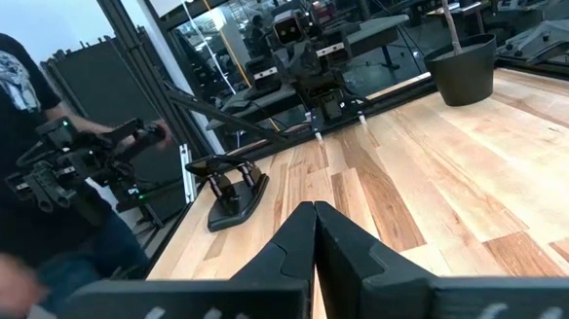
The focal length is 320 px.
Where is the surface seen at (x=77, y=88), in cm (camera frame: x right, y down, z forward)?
(-187.7, -64.0, 283.5)

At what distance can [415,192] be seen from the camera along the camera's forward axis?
40.2cm

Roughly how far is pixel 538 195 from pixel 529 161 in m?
0.067

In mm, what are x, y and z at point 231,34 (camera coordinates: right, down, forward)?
(-600, -1418, 3555)

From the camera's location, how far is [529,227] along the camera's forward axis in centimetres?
28.6

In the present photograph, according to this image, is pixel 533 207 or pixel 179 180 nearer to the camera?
pixel 533 207

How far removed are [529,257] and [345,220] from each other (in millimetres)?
263

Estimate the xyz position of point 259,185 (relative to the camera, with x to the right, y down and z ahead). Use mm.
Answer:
(-46, 48, 591)

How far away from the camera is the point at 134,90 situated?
10.072 feet

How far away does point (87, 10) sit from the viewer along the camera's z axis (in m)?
3.151

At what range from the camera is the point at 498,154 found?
1.312 feet

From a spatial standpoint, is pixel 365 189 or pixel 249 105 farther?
pixel 249 105

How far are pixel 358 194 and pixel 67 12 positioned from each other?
3715mm

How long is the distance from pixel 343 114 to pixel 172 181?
0.486 m

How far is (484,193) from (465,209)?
3.4 cm

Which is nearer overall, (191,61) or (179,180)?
(179,180)

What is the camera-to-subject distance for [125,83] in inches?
119.54

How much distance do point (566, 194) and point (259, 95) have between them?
1.005 m

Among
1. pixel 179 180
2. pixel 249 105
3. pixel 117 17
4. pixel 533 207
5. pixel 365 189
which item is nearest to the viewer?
pixel 533 207

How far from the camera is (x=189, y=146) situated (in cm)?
77.0

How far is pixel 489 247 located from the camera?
0.930 ft

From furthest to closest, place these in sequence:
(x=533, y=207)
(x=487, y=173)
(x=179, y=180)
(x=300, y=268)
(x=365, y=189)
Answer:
(x=179, y=180)
(x=365, y=189)
(x=487, y=173)
(x=533, y=207)
(x=300, y=268)

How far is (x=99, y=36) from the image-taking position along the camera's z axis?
10.443ft
